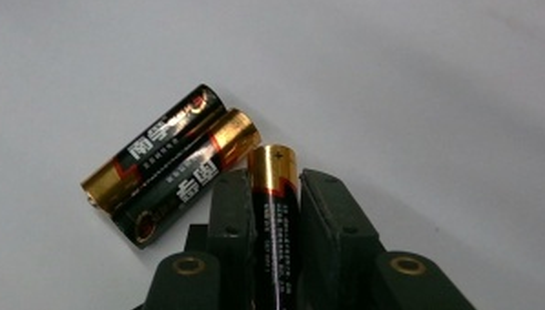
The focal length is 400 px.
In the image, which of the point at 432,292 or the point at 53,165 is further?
the point at 53,165

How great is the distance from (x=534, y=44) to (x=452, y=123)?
42 millimetres

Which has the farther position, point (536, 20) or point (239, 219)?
point (536, 20)

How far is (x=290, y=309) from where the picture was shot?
8.2cm

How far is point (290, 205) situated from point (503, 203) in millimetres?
62

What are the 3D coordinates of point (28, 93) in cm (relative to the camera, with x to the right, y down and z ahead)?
(-9.2, -2.3, 14.3)

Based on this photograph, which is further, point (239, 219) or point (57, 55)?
point (57, 55)

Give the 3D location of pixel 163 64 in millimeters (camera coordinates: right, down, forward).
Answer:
(-40, -33, 145)

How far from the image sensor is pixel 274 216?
0.090 metres

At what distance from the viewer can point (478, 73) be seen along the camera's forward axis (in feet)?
0.437

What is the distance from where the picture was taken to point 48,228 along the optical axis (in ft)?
0.382

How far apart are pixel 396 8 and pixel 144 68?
0.308 ft

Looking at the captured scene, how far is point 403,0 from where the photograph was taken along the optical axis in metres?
0.151

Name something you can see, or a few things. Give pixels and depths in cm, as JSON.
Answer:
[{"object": "battery", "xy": [276, 225], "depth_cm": 8.9}, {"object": "batteries", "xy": [166, 174], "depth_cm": 11.3}]

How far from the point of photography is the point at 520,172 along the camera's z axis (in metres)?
0.116

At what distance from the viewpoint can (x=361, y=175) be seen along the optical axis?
11.8 centimetres

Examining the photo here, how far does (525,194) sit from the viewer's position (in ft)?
0.369
